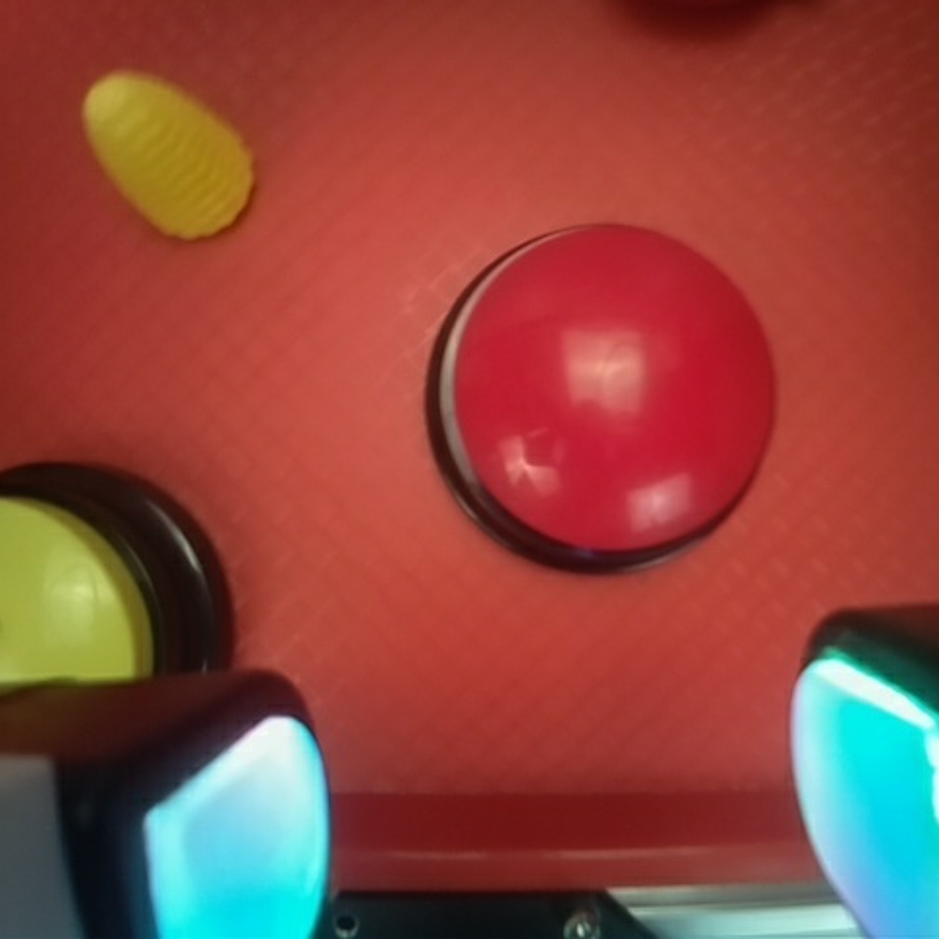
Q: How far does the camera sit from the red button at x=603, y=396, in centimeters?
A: 14.0 cm.
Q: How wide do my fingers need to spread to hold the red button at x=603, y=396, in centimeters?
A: 8.1 cm.
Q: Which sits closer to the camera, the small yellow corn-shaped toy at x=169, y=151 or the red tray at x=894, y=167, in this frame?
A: The small yellow corn-shaped toy.
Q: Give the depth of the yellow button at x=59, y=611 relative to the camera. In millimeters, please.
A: 133 mm.
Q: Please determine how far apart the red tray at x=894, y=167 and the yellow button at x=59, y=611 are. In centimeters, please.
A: 24.6 cm.
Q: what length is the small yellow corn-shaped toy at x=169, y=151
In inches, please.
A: 1.7 in.
